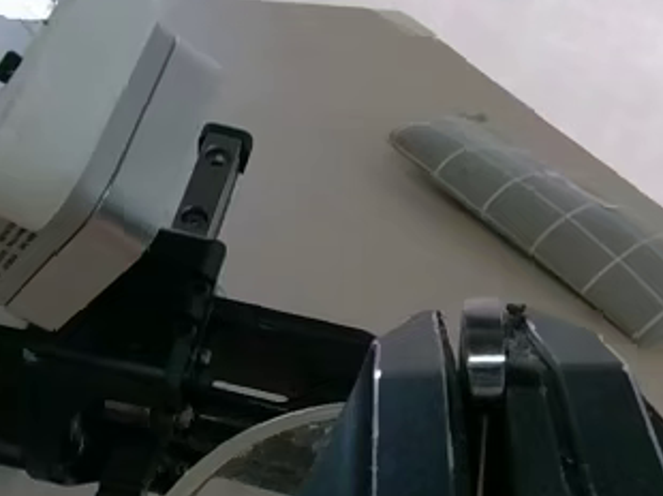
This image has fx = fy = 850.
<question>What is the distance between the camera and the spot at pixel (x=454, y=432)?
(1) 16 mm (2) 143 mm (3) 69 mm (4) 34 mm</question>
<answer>3</answer>
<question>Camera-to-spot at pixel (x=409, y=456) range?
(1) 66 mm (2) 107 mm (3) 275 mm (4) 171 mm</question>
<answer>1</answer>
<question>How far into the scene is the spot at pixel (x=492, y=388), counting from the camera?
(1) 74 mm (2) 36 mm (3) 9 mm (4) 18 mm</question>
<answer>1</answer>
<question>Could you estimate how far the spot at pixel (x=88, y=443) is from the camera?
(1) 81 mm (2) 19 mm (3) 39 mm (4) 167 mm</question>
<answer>4</answer>
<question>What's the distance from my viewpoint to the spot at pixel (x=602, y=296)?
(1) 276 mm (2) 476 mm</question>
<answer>2</answer>
